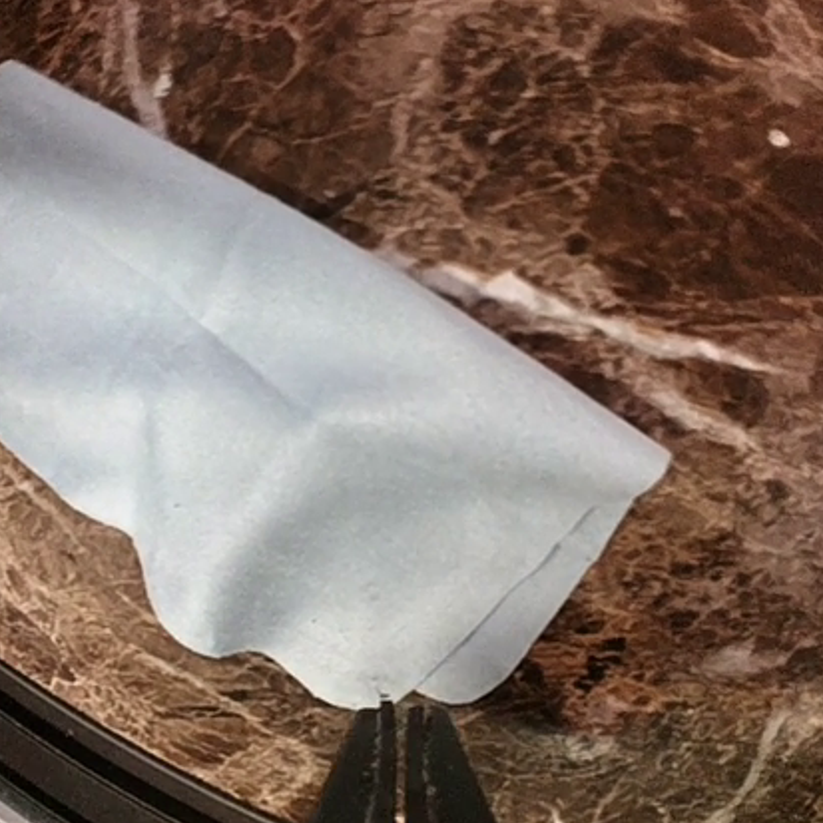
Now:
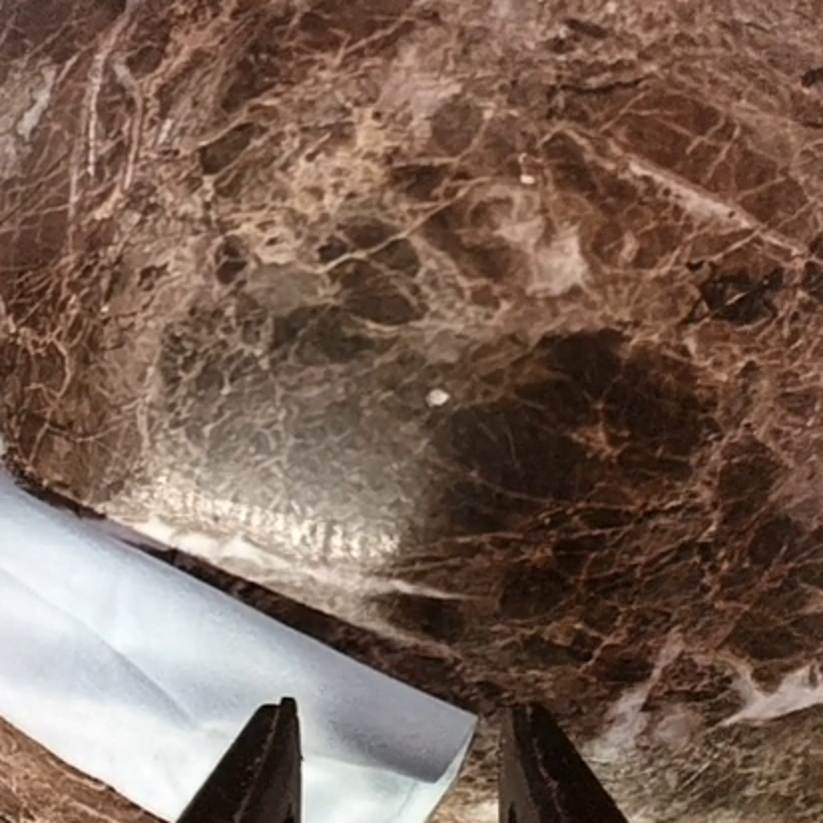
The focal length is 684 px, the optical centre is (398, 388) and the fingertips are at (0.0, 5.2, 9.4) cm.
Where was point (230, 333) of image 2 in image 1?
[544, 33]
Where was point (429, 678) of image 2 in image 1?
[713, 472]
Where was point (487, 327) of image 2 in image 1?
out of view
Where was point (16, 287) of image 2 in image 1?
out of view
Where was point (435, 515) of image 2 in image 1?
[760, 267]
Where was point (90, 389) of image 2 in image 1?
[329, 81]
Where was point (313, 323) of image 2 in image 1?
[650, 38]
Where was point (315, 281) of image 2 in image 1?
out of view
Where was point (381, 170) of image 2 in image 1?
out of view
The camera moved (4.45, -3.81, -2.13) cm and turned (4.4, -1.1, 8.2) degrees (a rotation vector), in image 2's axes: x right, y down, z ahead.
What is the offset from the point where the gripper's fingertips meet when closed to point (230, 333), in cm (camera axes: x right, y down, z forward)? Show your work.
In image 1: (544, 33)
Lens distortion: noticeable, but triangulation still works here
Without the rotation = (544, 33) rotated by (-4.4, 1.1, -8.2) degrees = (505, 79)
Parallax in x = 505 - 230 = 275 px
Pixels from centre = 505 - 398 = 107 px
Depth = (focal length * move right - pixels from centre * move ahead) / parallax = (684 * 4.45 - 107 * (-2.13)) / 275 = (3043.8 - (-227.91)) / 275 = 3271.71 / 275 = 11.9 cm
Right of the camera = (x - centre x) * depth / focal length = (230 - 398) * 11.9 / 684 = -2.9 cm
Down from the camera = (y - centre y) * depth / focal length = (333 - 388) * 11.9 / 684 = -1.0 cm
From the fingertips = (right, down, depth) - fingertips = (-2.9, -1.0, 11.9) - (0.0, 5.2, 9.4) = (-2.9, -6.2, 2.5) cm
Between the fingers? no
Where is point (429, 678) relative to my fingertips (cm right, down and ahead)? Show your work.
In image 1: (713, 472)
Lens distortion: noticeable, but triangulation still works here
Without the rotation = (713, 472) rotated by (-4.4, 1.1, -8.2) degrees = (745, 479)
Parallax in x = 745 - 429 = 316 px
Pixels from centre = 745 - 398 = 347 px
Depth = (focal length * move right - pixels from centre * move ahead) / parallax = (684 * 4.45 - 347 * (-2.13)) / 316 = (3043.8 - (-739.11)) / 316 = 3782.91 / 316 = 12.0 cm
Right of the camera ~ 0.6 cm
Down from the camera ~ 5.4 cm
From the fingertips = (right, down, depth) - fingertips = (0.6, 5.4, 12.0) - (0.0, 5.2, 9.4) = (0.6, 0.2, 2.6) cm
Between the fingers? no
